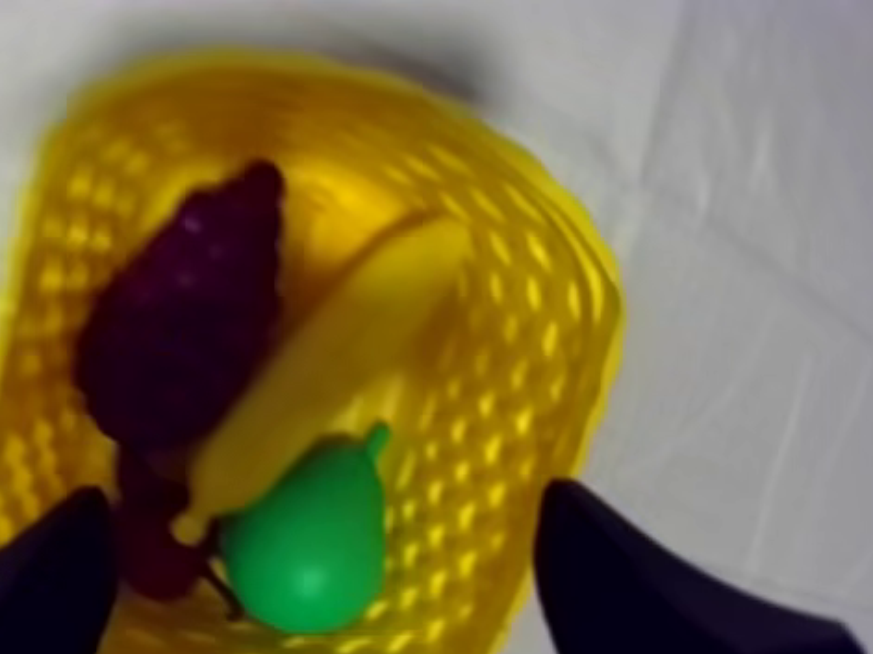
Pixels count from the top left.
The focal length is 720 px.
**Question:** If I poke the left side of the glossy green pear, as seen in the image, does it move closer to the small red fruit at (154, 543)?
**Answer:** No.

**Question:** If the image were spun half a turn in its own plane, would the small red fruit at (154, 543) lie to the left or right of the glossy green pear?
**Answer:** Right.

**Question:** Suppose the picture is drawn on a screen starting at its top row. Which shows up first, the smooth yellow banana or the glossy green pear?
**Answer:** The smooth yellow banana.

